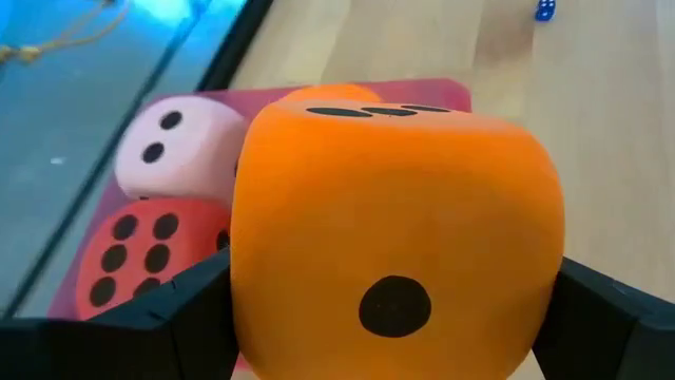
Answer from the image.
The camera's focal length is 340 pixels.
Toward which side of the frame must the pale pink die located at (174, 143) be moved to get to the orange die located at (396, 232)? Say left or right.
right
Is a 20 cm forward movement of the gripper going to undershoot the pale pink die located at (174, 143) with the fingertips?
no
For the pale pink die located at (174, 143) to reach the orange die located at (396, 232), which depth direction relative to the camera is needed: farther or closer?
closer
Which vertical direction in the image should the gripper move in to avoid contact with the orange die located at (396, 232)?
down
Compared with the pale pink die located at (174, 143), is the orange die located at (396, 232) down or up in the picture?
down
